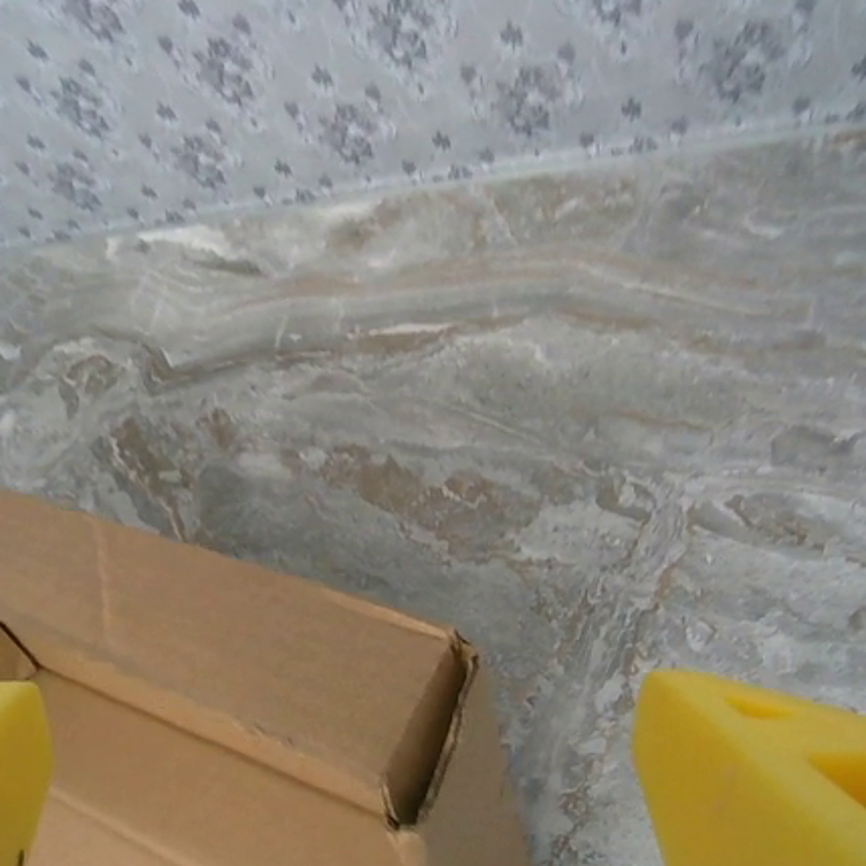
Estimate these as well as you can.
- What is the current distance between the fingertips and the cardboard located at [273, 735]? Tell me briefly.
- Distance from the fingertips to the cardboard: 89 millimetres.
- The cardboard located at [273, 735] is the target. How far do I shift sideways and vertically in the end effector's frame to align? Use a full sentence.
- It's 14 millimetres to the left and 66 millimetres down.
